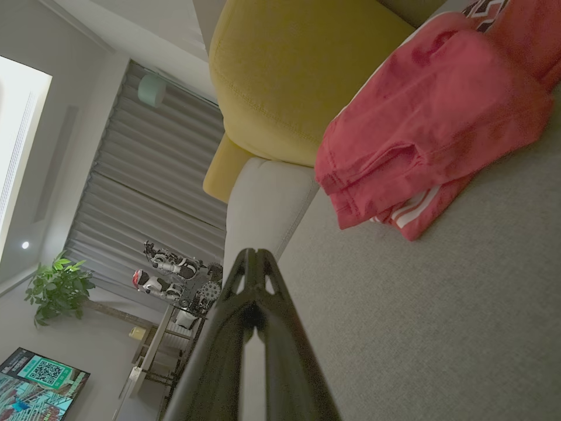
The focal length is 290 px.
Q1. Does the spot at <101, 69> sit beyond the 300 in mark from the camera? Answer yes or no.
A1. no

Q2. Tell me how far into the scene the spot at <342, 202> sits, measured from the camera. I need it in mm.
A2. The camera is 263 mm from the spot at <342, 202>.

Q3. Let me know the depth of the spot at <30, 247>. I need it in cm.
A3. The depth is 334.8 cm.

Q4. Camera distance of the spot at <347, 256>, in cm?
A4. Somewhere near 30.4 cm.

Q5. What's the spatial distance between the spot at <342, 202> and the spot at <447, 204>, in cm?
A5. Close to 7.9 cm.

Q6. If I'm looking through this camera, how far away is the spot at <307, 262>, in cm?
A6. About 38.2 cm from the camera.

